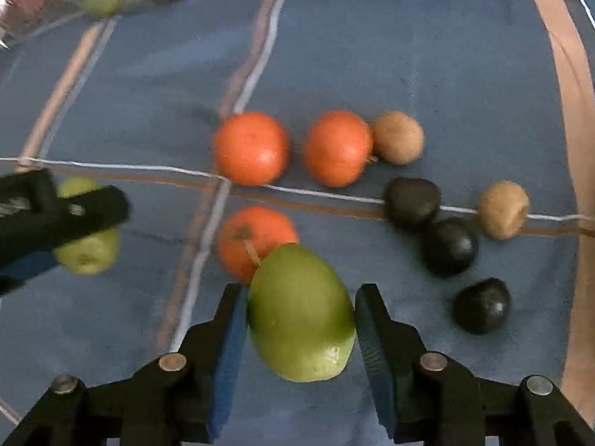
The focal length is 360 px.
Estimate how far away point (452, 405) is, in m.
0.06
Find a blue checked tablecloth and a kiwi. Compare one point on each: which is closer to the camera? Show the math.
Blue checked tablecloth: pixel (418, 31), depth ≈ 19.9 cm
Kiwi: pixel (397, 136), depth ≈ 16.0 cm
Depths: 16.0 < 19.9
Closer to the camera: kiwi
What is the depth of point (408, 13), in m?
0.21
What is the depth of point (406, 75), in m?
0.19
